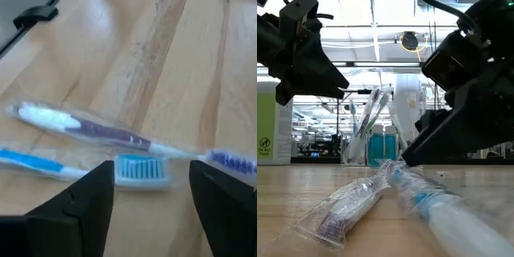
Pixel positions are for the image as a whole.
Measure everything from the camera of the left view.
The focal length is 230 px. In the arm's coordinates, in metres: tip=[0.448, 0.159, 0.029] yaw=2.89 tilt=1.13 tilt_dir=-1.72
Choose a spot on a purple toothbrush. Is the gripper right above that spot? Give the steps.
Purple toothbrush: pixel (115, 133)
Spot straight below the gripper: (157, 192)
Offset right in the picture ≈ -0.025 m
Offset up in the picture ≈ 0.043 m
Picture right, in the arm's axes = (cos(yaw), sin(yaw)) = (cos(2.89), sin(2.89)) = (-0.969, 0.249)
Picture up, in the arm's axes = (-sin(yaw), cos(yaw)) = (-0.249, -0.969)
Move = offset right * picture right + offset up * picture up = -0.025 * (-0.969, 0.249) + 0.043 * (-0.249, -0.969) = (0.014, -0.048) m
Target = tip + move = (0.448, 0.159) + (0.014, -0.048) = (0.462, 0.111) m
Length of the move = sqrt(0.014^2 + (-0.048)^2) = 0.050 m
Lined up (within 0.02 m)? 0.050 >= 0.02, so no
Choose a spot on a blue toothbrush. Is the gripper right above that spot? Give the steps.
Blue toothbrush: pixel (25, 158)
Spot straight below the gripper: (157, 192)
Offset right in the picture ≈ -0.084 m
Offset up in the picture ≈ 0.028 m
Picture right, in the arm's axes = (cos(yaw), sin(yaw)) = (cos(2.89), sin(2.89)) = (-0.969, 0.249)
Picture up, in the arm's axes = (-sin(yaw), cos(yaw)) = (-0.249, -0.969)
Move = offset right * picture right + offset up * picture up = -0.084 * (-0.969, 0.249) + 0.028 * (-0.249, -0.969) = (0.074, -0.048) m
Target = tip + move = (0.448, 0.159) + (0.074, -0.048) = (0.522, 0.111) m
Length of the move = sqrt(0.074^2 + (-0.048)^2) = 0.088 m
Lined up (within 0.02 m)? 0.088 >= 0.02, so no
